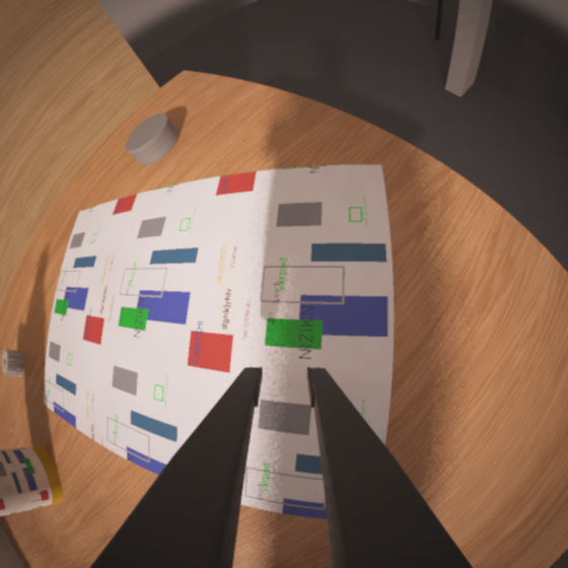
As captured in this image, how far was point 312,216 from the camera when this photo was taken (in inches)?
5.78

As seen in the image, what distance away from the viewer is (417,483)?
0.306 ft

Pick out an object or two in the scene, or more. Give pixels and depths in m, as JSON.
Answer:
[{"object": "cylinder", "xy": [152, 139], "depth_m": 0.179}, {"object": "gear", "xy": [12, 362], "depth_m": 0.172}]

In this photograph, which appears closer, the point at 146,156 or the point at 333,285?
the point at 333,285

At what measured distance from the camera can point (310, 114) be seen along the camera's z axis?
0.174 m

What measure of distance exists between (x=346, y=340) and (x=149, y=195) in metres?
0.187

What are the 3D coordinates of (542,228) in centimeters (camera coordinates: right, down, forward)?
(130.5, -28.0, 83.1)

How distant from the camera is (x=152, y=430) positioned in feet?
0.435

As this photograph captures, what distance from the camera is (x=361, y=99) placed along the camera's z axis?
4.211 ft

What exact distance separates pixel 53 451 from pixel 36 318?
14.6 centimetres

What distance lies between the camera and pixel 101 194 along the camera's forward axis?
213mm

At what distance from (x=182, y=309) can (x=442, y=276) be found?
0.494 feet

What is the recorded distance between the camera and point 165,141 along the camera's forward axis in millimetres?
190

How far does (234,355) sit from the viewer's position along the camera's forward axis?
0.135 m

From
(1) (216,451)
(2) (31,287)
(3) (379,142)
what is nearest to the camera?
(1) (216,451)

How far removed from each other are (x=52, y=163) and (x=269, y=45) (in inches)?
100.73

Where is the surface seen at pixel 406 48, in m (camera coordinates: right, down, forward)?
(1.054, -2.033, 1.405)

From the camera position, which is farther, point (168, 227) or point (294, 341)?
point (168, 227)
